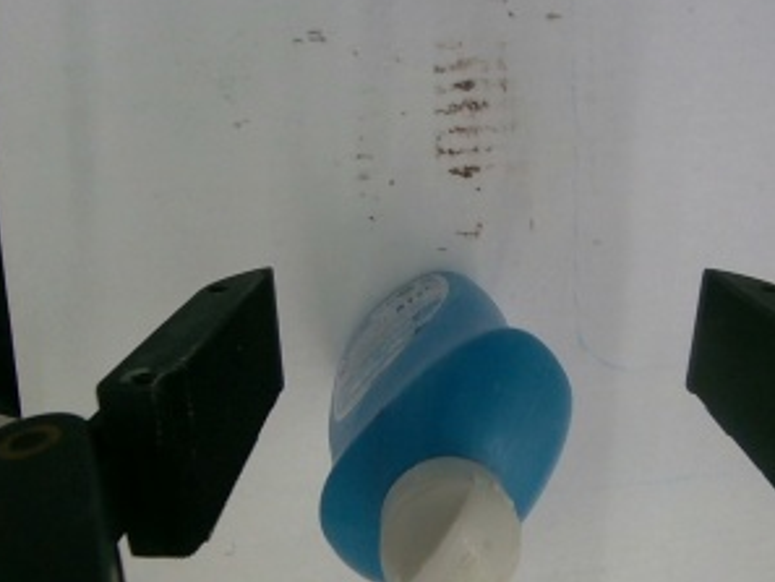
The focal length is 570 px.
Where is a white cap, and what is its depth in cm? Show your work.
Location: (450, 512)
Edges: (382, 520), (517, 520)
Apparent size = 517 - 382 = 135 px
Physical size: about 3.1 cm
Depth = focal length * physical size / apparent size = 570 * 3.1 / 135 = 13.1 cm
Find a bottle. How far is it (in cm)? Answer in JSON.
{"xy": [450, 421], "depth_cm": 14.7}
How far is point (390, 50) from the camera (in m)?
0.295
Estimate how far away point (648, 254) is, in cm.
32.5
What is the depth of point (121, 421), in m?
0.067
